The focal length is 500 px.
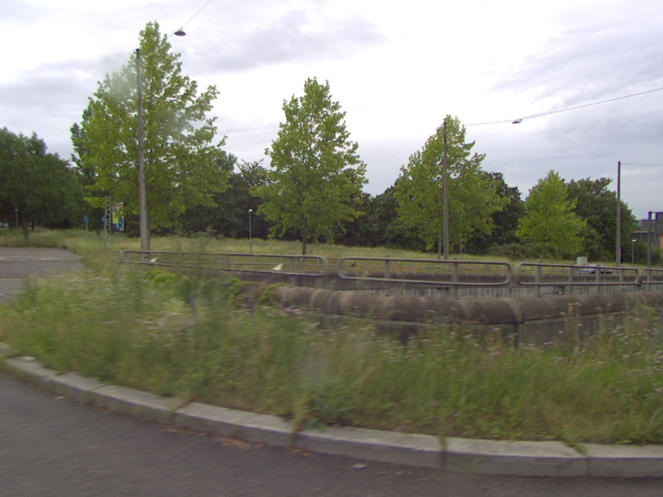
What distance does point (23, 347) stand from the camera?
572cm

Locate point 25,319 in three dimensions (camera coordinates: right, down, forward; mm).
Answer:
(-4532, 1008, 6994)

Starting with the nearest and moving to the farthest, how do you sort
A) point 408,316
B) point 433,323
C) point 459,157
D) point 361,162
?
point 433,323
point 408,316
point 361,162
point 459,157

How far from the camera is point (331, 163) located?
35.4m

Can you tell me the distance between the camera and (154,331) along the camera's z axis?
4965 millimetres

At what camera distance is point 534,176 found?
185 feet

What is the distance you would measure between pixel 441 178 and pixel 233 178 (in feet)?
102

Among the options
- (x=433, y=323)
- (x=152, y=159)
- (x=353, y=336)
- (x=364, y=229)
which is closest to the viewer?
(x=353, y=336)

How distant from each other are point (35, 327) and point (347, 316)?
402cm

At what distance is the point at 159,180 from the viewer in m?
27.4

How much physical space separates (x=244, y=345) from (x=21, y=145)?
190ft

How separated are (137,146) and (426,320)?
2516cm

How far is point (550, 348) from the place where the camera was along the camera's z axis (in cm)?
550

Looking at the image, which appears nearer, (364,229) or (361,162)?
(361,162)

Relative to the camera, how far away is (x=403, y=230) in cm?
6738

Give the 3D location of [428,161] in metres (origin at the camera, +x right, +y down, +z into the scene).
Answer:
(8.25, -7.18, 45.32)

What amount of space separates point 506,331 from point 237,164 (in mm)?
68565

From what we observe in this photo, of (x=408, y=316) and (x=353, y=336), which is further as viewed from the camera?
(x=408, y=316)

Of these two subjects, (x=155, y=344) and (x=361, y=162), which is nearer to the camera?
(x=155, y=344)

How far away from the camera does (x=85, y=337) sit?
5505mm

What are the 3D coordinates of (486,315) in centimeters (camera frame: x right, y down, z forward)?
(173, 73, 592)

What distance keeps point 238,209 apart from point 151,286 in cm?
5901

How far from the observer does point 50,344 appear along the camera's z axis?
5.77m
